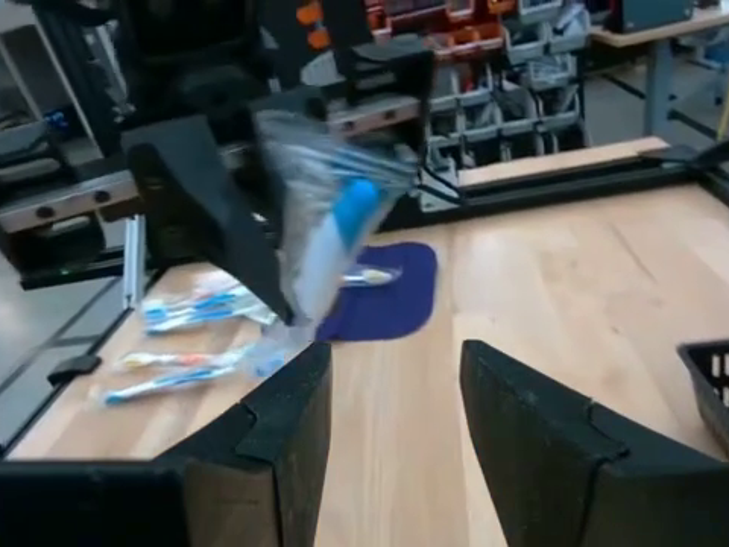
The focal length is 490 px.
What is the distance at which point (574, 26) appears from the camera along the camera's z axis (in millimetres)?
1937

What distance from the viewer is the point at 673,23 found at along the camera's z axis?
6.088 ft

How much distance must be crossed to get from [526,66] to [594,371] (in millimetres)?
1976

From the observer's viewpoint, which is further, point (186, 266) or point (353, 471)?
point (186, 266)

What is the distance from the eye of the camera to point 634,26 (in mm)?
1880

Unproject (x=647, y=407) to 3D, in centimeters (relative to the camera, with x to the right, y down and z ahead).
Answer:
(19.5, 9.3, 34.5)

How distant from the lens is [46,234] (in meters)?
0.19

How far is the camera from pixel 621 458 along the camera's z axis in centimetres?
6.0

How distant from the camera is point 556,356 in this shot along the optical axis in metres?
0.41

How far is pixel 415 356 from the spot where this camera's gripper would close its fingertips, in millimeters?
342

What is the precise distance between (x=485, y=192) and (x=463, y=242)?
0.11 meters

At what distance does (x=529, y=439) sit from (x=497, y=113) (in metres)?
2.26

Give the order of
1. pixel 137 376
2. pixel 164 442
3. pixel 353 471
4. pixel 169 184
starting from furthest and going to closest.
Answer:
1. pixel 137 376
2. pixel 164 442
3. pixel 353 471
4. pixel 169 184

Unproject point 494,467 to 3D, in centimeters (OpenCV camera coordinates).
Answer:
(2.3, 3.5, 8.8)

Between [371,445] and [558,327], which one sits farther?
[558,327]

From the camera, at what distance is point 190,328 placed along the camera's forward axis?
22.39 inches

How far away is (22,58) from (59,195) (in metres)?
5.72

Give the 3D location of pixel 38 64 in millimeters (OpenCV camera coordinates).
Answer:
(-3112, -1994, 4574)

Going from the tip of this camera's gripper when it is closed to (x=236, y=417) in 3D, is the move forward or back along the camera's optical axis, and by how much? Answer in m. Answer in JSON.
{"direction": "back", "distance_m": 0.040}

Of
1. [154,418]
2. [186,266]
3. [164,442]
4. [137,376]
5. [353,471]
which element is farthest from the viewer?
[186,266]

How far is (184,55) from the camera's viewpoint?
187 millimetres

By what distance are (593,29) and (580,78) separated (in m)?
0.19

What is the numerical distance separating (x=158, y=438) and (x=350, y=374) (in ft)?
0.58

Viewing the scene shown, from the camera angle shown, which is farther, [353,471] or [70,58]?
[70,58]

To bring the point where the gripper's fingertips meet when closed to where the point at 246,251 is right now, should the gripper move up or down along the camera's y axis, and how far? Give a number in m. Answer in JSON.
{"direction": "up", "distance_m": 0.026}

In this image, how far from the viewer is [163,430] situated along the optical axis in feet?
1.41

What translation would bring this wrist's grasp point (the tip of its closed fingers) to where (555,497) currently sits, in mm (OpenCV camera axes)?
(20, 12, -41)
